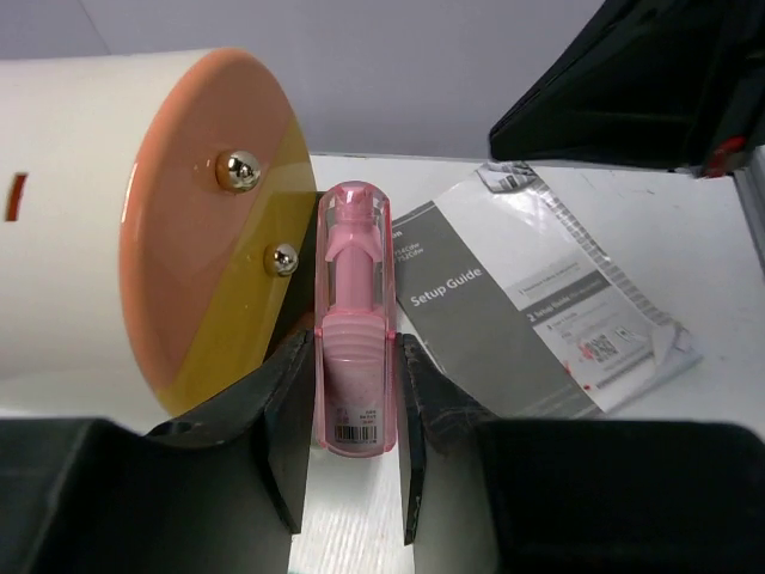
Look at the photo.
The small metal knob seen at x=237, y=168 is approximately 2.2 centimeters in width.
